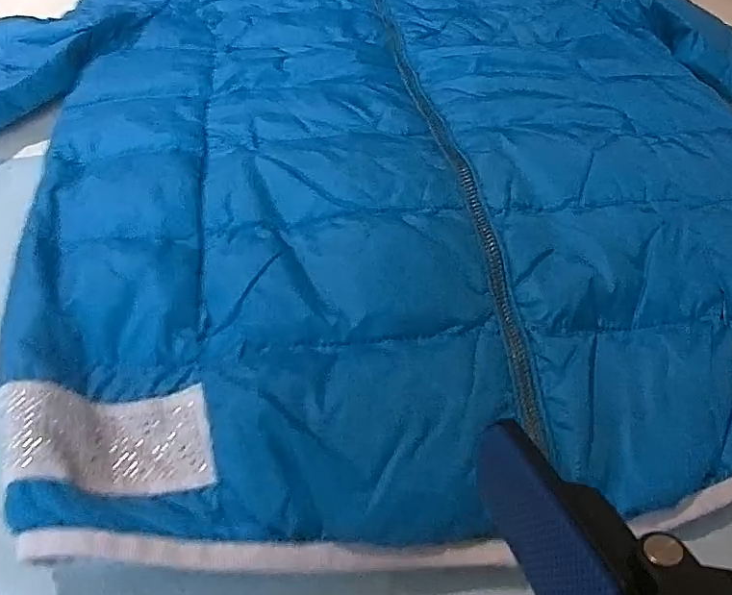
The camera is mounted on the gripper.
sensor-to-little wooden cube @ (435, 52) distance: not in frame
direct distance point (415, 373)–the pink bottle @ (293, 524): no pink bottle in view
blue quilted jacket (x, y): (385, 231)
